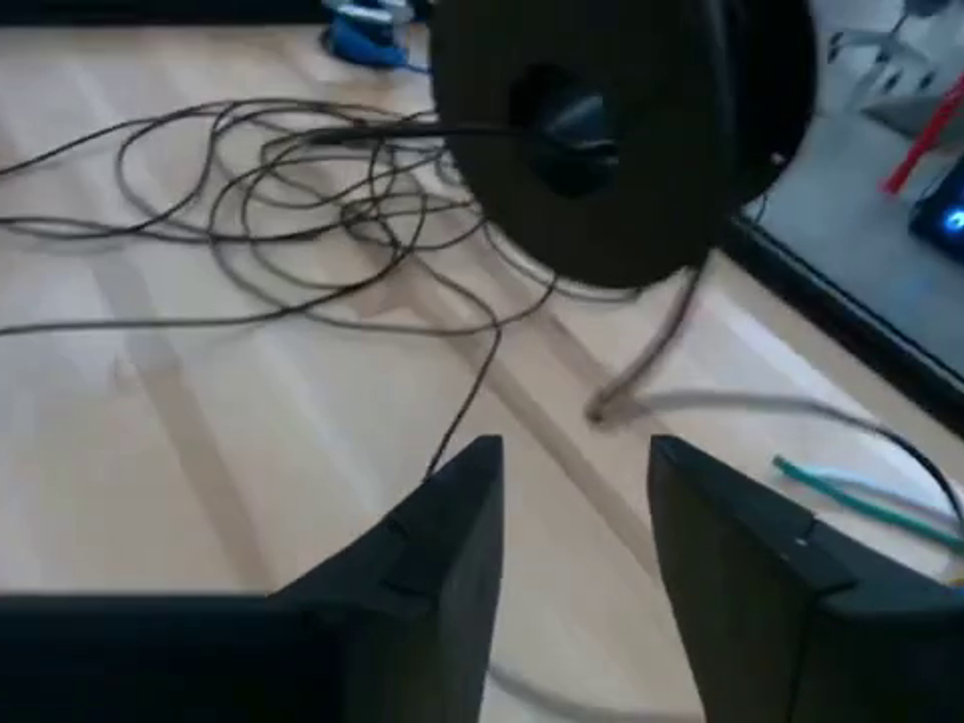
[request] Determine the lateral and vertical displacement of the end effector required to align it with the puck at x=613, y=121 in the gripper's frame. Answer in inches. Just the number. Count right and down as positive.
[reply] [0.2, -2.1]
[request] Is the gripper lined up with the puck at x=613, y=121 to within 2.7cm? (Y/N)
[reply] N
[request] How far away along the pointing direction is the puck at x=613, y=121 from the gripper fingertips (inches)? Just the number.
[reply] 0.9
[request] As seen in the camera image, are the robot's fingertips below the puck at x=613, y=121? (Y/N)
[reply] Y
